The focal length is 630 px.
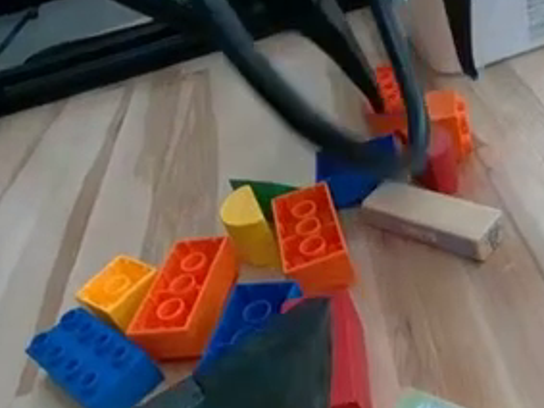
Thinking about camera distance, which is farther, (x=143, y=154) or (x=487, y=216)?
(x=143, y=154)

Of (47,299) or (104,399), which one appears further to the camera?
(47,299)

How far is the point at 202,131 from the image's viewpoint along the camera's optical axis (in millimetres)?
503

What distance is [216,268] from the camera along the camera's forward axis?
0.33 meters

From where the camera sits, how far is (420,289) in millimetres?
291

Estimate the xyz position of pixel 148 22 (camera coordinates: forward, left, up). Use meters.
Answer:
(0.689, 0.120, 0.186)

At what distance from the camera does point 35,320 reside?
383mm

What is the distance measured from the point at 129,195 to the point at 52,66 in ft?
0.91

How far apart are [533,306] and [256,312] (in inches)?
4.86

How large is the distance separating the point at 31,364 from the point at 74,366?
0.198ft

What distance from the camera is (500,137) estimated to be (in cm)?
36.4

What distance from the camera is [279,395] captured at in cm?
7.6

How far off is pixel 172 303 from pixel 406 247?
11.7 centimetres

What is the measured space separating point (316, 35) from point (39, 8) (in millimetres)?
653

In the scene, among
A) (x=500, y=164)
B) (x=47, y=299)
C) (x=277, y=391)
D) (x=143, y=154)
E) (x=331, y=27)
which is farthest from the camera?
(x=143, y=154)

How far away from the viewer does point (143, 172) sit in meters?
0.48

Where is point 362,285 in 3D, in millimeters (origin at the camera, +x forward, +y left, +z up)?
(307, -45, -40)

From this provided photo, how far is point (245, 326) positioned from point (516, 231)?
138 mm

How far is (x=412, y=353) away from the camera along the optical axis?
0.26m

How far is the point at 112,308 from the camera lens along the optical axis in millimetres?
327

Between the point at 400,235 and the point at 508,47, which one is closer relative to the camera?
the point at 400,235

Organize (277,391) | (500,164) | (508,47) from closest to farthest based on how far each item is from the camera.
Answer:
(277,391) → (500,164) → (508,47)

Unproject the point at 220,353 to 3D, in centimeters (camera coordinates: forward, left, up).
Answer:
(27.8, 2.1, -6.4)
